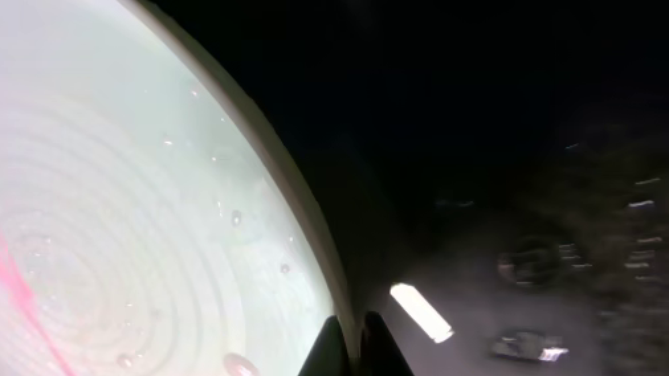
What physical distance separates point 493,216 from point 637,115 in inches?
1.30

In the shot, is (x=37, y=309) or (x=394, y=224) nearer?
(x=394, y=224)

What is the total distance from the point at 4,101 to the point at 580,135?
0.460 ft

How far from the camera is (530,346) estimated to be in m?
0.104

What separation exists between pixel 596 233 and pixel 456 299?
3.4 centimetres

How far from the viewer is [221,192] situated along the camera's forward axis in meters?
0.108

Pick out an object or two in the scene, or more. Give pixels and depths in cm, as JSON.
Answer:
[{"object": "mint plate", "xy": [84, 220], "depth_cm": 12.2}]

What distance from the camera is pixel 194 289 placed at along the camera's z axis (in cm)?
12.2

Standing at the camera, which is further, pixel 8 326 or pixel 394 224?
pixel 8 326

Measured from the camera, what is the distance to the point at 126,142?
0.110 meters

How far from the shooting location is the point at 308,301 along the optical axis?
112 mm

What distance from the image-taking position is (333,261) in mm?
107

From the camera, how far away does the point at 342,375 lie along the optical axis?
0.231 ft

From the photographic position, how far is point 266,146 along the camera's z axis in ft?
0.329

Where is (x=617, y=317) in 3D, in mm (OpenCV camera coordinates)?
(64, 29, 95)

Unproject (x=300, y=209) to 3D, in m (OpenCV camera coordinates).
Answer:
(-0.008, 0.005, 0.104)

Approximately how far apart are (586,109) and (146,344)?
13.6 centimetres

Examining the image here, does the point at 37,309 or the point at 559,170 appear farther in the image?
the point at 37,309
